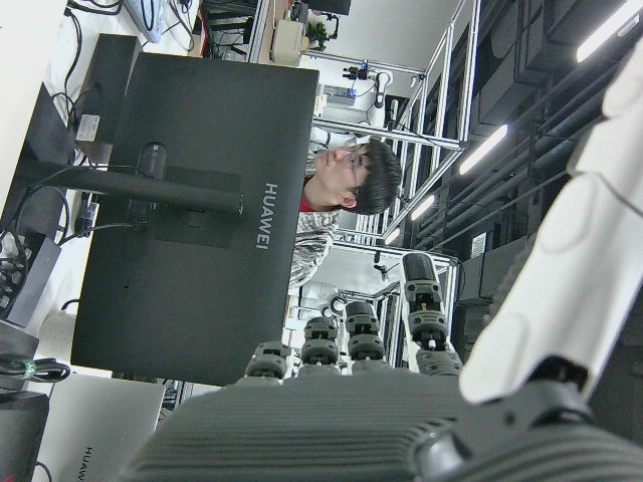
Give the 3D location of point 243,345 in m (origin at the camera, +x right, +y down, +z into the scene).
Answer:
(-0.119, 0.153, 0.701)

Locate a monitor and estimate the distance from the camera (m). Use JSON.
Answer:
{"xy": [202, 222], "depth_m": 0.729}

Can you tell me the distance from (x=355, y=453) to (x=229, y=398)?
29 millimetres

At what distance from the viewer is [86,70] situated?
0.830 meters

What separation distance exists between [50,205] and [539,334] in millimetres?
836

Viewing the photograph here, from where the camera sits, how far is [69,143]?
2.426 feet

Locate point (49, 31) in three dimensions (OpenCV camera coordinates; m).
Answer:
(-0.340, -0.265, 0.577)

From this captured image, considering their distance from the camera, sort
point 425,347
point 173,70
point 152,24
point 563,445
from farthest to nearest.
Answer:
point 152,24, point 173,70, point 425,347, point 563,445

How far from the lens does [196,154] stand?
2.469 feet

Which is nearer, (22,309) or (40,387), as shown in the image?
(22,309)

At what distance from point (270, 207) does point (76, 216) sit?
15.77 inches

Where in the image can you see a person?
(342, 192)

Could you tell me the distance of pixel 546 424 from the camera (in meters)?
0.073

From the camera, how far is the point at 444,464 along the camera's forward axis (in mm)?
80

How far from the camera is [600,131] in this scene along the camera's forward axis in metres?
0.090

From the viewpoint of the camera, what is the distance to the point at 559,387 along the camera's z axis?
2.96 inches

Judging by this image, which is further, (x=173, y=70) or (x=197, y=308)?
(x=173, y=70)

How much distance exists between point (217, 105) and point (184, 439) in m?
0.748

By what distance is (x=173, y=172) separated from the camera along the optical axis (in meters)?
0.748
